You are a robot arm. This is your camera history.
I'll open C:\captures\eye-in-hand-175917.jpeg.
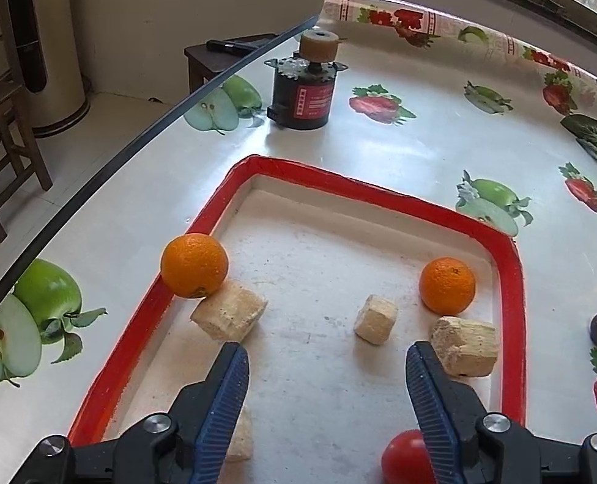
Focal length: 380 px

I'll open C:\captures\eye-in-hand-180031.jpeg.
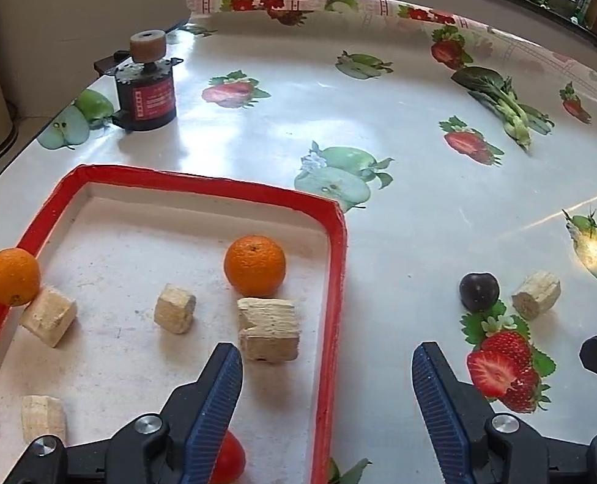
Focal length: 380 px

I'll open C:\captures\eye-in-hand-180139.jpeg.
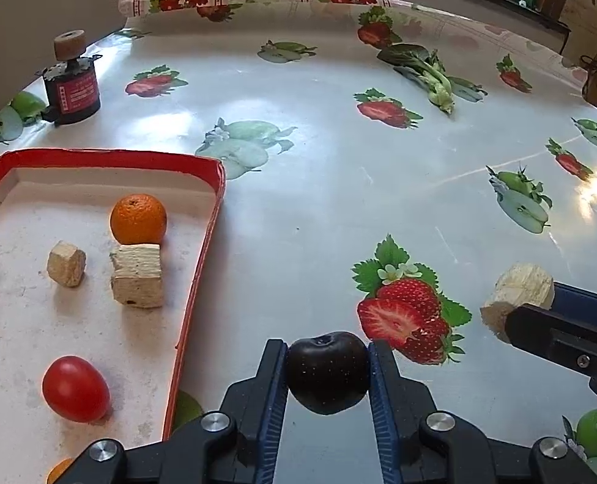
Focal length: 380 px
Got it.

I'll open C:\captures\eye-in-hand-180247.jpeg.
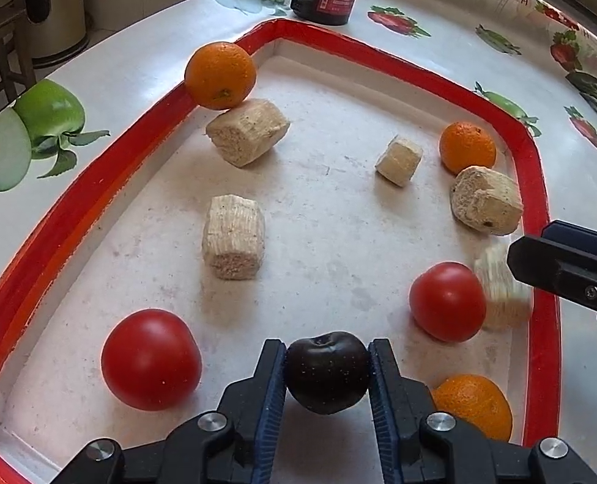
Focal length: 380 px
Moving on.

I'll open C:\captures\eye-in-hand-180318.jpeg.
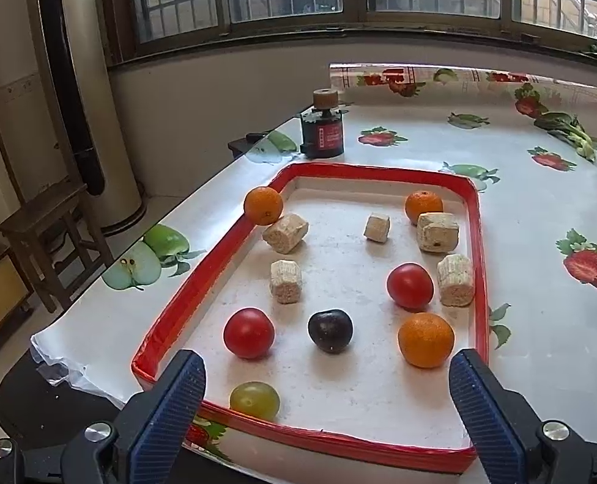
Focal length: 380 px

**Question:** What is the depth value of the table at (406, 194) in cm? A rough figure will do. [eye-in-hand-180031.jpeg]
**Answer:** roughly 31 cm

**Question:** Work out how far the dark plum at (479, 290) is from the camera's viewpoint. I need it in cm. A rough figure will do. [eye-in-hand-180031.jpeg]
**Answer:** roughly 22 cm

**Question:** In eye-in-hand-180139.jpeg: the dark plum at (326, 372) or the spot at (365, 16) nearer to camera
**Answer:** the dark plum at (326, 372)

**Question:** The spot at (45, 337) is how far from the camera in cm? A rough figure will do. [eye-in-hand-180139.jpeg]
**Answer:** roughly 18 cm

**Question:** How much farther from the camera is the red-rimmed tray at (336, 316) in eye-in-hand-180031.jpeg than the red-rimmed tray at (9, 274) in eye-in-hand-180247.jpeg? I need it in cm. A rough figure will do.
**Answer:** 9 cm

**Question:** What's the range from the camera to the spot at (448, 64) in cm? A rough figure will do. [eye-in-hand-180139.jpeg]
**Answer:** roughly 55 cm

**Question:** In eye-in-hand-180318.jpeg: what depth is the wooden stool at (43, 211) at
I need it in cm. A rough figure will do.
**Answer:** roughly 126 cm

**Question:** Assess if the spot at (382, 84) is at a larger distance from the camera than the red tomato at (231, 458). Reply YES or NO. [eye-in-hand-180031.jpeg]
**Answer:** YES

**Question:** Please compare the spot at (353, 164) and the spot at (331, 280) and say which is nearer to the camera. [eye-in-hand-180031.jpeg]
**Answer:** the spot at (331, 280)

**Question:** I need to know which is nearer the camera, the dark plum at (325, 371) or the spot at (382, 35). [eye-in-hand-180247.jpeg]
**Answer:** the dark plum at (325, 371)

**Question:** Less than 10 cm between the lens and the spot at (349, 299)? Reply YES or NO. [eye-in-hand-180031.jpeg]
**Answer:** NO

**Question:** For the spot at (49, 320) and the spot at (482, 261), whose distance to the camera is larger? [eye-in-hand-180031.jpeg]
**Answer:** the spot at (482, 261)

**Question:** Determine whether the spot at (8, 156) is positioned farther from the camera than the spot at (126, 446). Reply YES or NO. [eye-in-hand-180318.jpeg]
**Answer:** YES

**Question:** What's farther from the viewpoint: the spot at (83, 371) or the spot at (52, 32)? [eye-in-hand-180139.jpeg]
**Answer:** the spot at (52, 32)

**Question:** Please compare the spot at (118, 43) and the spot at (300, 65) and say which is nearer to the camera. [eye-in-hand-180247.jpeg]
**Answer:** the spot at (118, 43)

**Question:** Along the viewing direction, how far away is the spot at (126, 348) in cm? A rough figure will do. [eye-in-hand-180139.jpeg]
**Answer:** roughly 18 cm

